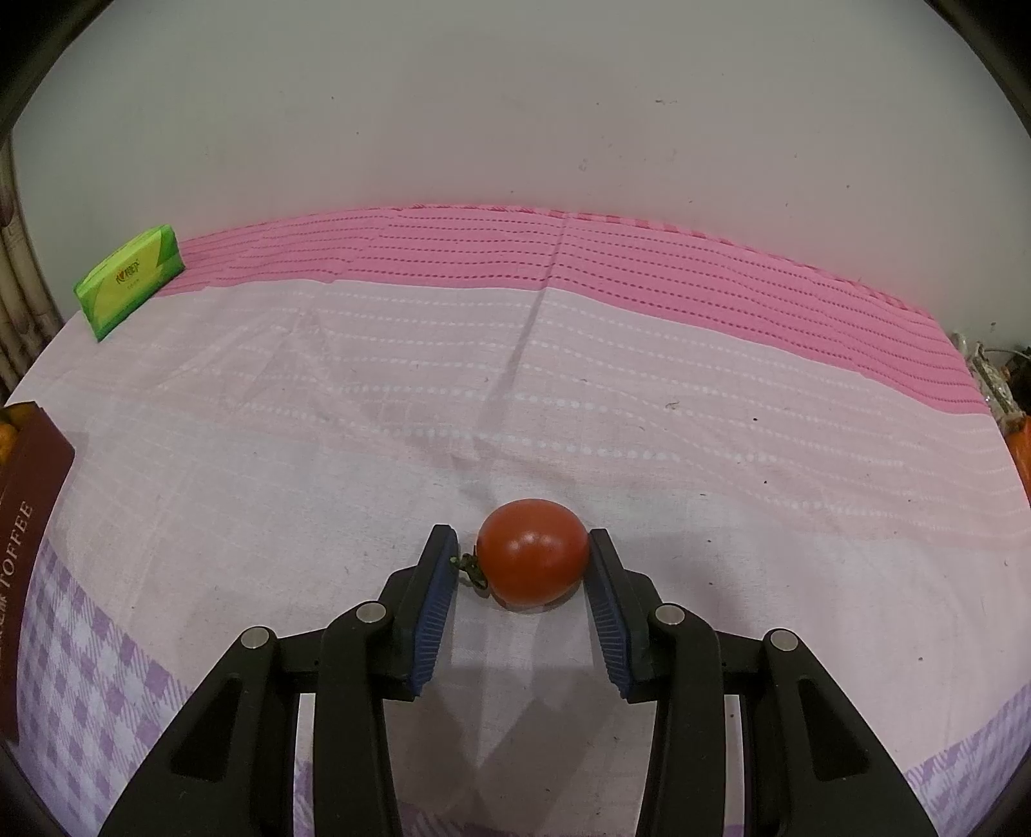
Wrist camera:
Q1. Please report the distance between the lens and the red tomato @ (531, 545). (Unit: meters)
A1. 0.096 m.

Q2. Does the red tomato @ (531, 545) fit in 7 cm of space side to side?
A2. Yep.

